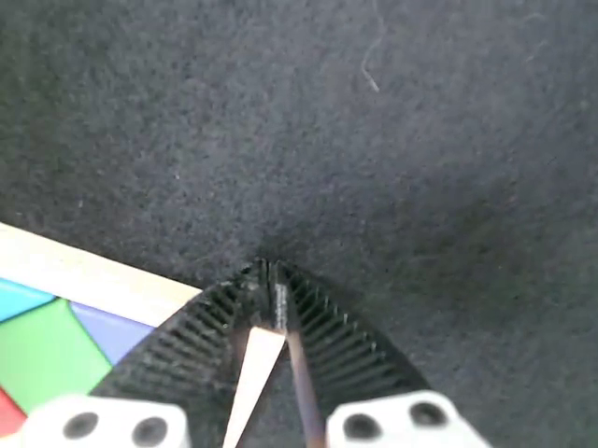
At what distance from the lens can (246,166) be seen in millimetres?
104

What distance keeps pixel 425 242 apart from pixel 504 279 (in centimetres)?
2.6

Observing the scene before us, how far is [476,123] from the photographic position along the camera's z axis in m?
0.099

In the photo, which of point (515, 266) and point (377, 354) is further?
point (515, 266)

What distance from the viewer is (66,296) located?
11.6 cm

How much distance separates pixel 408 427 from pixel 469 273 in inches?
2.18

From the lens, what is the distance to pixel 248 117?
0.099m

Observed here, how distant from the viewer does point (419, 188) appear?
0.347 ft

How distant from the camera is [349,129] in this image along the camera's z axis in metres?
0.100

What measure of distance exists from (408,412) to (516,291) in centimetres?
6.1

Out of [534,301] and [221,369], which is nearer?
[221,369]

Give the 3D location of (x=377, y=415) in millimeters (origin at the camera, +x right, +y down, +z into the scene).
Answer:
(15, 35, 75)

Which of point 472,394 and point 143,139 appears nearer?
point 143,139

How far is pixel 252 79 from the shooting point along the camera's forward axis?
9.5cm

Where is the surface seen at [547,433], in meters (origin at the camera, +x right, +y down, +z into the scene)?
(0.085, 0.073, 0.143)

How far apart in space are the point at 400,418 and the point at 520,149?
0.068m

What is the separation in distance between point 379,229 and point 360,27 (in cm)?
4.9

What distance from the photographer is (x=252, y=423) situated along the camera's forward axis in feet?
0.466

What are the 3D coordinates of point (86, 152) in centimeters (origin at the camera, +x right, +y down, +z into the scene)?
(-5.0, -1.6, 10.3)

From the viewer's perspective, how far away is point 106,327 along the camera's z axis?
0.394ft

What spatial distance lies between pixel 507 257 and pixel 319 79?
0.069 m
